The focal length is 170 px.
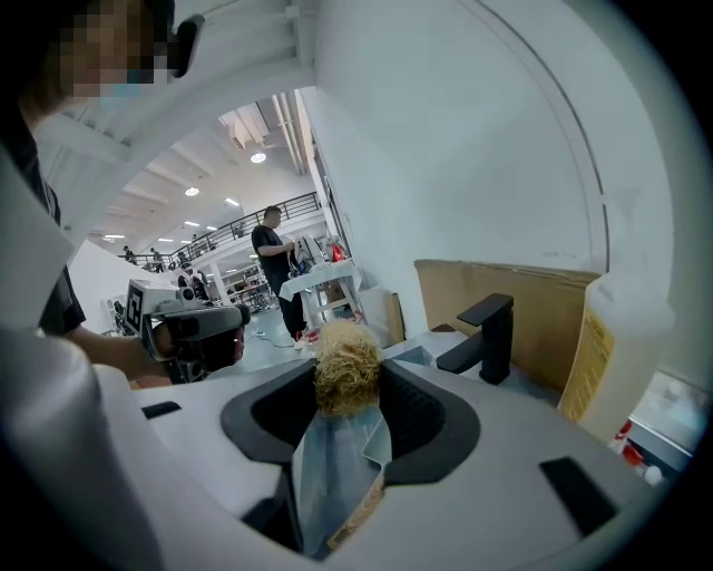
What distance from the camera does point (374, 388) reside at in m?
0.090

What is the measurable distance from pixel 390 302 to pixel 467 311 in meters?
0.895

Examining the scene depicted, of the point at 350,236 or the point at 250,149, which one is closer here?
the point at 350,236

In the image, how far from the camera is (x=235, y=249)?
5.231 metres

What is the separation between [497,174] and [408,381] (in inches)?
15.53

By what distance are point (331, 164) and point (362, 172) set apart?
1.380 meters

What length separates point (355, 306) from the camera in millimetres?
1453

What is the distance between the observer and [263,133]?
3.608 meters

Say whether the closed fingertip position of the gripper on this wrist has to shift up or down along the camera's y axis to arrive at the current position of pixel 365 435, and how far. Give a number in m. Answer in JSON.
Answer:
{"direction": "down", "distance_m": 0.344}

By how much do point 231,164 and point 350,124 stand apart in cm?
555.3

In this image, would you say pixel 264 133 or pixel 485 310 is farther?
pixel 264 133

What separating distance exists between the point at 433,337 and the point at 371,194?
2.891ft

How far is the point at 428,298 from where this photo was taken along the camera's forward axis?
0.641 meters

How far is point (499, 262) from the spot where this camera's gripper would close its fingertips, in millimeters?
383

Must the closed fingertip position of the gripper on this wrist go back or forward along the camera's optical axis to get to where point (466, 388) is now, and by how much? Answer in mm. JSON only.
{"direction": "back", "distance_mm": 53}

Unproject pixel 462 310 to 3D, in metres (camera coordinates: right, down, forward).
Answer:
(0.316, 0.093, 0.434)

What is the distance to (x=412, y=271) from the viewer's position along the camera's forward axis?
2.443 ft

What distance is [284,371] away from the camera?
72mm

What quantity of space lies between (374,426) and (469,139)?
0.721 meters

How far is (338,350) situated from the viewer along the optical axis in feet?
0.302

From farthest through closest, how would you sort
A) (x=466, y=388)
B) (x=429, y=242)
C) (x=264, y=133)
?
(x=264, y=133) → (x=429, y=242) → (x=466, y=388)

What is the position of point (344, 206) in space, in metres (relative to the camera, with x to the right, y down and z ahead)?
(-0.117, -0.887, 1.975)

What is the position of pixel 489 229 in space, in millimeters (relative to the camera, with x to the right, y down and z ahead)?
(296, -108, 301)

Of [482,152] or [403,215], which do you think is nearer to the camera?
[482,152]

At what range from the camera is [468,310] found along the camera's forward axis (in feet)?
0.778

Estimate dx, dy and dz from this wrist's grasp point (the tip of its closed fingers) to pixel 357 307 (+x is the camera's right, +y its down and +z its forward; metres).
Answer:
(0.031, 0.196, 1.342)

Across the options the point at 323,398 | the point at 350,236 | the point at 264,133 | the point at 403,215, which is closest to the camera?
the point at 323,398
